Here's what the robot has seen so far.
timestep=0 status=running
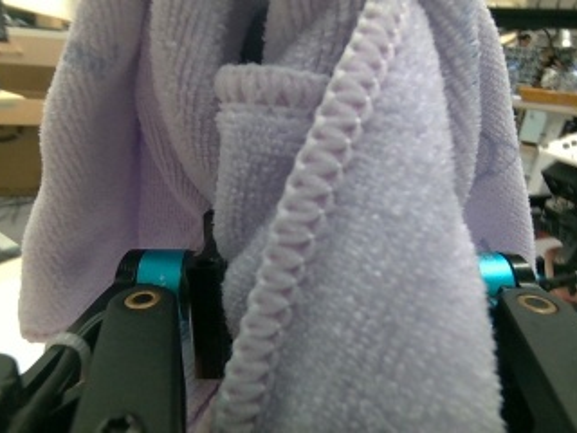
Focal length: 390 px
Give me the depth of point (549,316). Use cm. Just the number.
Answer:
7.2
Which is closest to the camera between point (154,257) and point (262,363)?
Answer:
point (262,363)
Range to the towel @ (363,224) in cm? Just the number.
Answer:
6.0
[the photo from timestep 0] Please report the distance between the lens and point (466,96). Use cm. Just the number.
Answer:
7.7
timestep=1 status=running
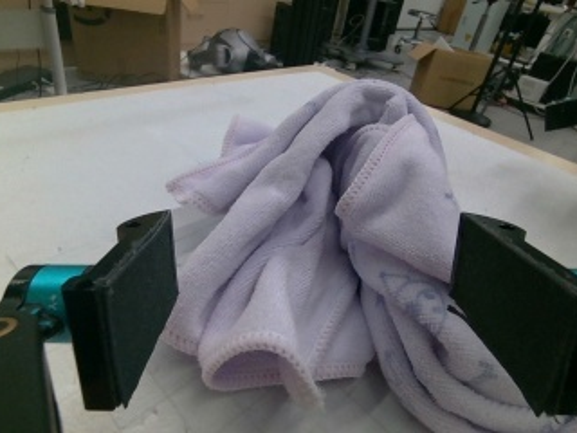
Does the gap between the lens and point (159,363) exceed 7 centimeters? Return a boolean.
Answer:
True
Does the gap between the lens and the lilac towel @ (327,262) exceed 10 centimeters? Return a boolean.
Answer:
True
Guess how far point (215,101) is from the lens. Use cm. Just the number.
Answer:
42.9
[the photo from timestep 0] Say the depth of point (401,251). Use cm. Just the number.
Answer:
5.9
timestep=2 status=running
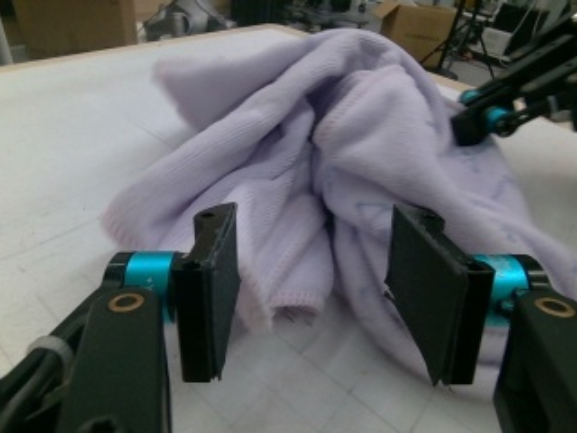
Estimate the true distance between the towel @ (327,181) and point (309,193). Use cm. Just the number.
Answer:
1.4
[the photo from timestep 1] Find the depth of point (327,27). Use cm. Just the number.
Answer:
347.9
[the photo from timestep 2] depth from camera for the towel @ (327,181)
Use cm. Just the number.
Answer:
17.9
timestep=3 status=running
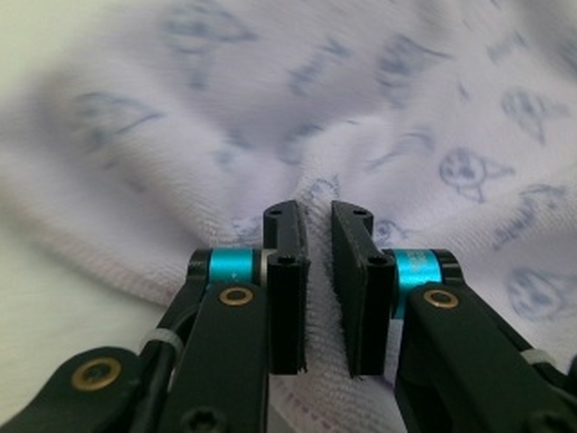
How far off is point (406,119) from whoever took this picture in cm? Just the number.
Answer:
15.3
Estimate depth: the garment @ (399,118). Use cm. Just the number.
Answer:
15.3
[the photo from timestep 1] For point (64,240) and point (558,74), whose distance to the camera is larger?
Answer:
point (558,74)
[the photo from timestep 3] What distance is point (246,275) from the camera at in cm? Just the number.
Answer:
8.2
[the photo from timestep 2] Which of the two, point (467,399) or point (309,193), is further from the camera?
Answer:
point (309,193)
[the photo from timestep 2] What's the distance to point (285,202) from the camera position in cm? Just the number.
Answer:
17.8
